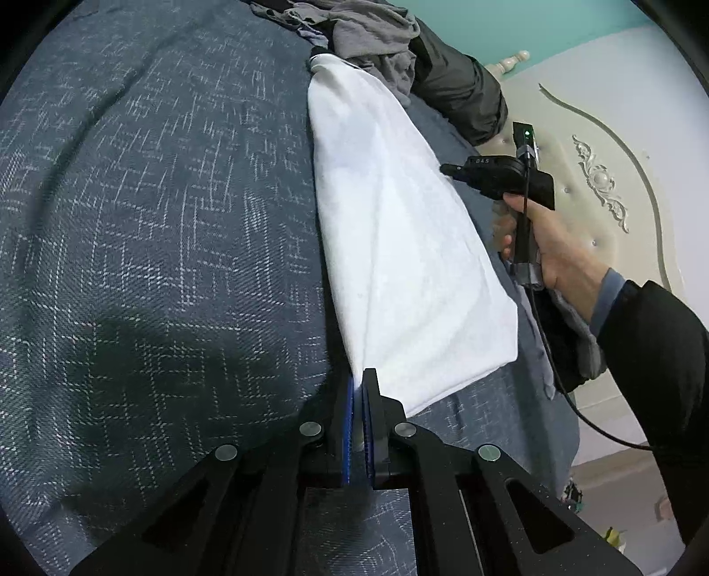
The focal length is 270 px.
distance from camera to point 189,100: 0.105 metres
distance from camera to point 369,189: 0.175 metres
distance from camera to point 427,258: 0.193 metres
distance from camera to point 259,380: 0.102 metres
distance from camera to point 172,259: 0.085 metres
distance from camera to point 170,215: 0.089 metres
